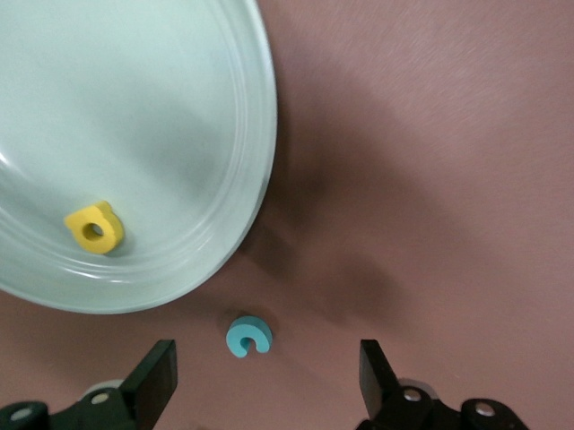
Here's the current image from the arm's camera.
Operator: Which is farther out, the surface at (323, 326) or the surface at (538, 256)?
A: the surface at (538, 256)
B: the surface at (323, 326)
Robot: B: the surface at (323, 326)
Operator: Which is farther out, the round pale mint-green plate at (179, 107) or the surface at (272, 156)?
A: the round pale mint-green plate at (179, 107)
B: the surface at (272, 156)
Robot: A: the round pale mint-green plate at (179, 107)
Operator: Which is farther out, the surface at (558, 184) or the surface at (324, 339)?
A: the surface at (324, 339)
B: the surface at (558, 184)
Robot: A: the surface at (324, 339)
Operator: Which is farther out, the surface at (488, 316) or the surface at (258, 133)?
A: the surface at (488, 316)
B: the surface at (258, 133)
Robot: A: the surface at (488, 316)
Operator: What's the as-the-crow-flies distance from the round pale mint-green plate at (179, 107) to the surface at (538, 256)?
A: 8.6 cm
B: 18.0 cm
Robot: B: 18.0 cm
Operator: If you stretched a string from the surface at (272, 156) straight to the surface at (258, 133), how long would it be? (Unit: centimeters)
Robot: 1.3 cm.
